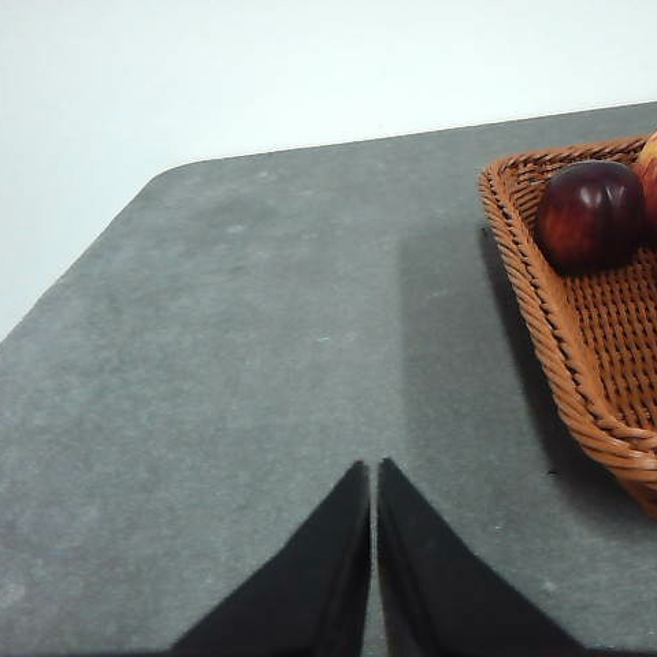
Of two statements, 'the dark purple fruit at column 589, row 211 is left of the centre' and 'the dark purple fruit at column 589, row 211 is right of the centre', which is false, the second or the first? Format: JSON
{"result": "the first"}
Pulling the dark purple fruit at column 589, row 211 toward the side edge of the photo it's farthest from: left or right? Format: JSON
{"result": "left"}
